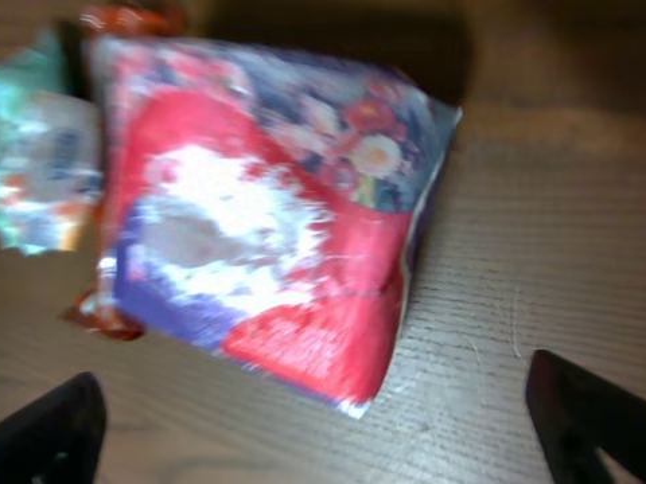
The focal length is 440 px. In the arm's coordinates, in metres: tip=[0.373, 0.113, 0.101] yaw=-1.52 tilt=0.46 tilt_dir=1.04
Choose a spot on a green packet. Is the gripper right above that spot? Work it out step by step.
Green packet: at (26, 153)
Going straight down, the gripper lands at: (369, 314)
Gap right in the image: about -0.137 m
Gap up in the image: about 0.054 m
Image right, in the arm's axes = (cos(yaw), sin(yaw)) = (cos(-1.52), sin(-1.52)) = (0.051, -0.999)
Image up, in the arm's axes = (-sin(yaw), cos(yaw)) = (0.999, 0.051)
Move = gap right * image right + gap up * image up = -0.137 * (0.051, -0.999) + 0.054 * (0.999, 0.051) = (0.047, 0.140) m
Goal = tip + move = (0.373, 0.113) + (0.047, 0.140) = (0.420, 0.253) m
Length of the move = sqrt(0.047^2 + 0.140^2) = 0.148 m
Lined up (within 0.02 m)? 0.148 >= 0.02, so no
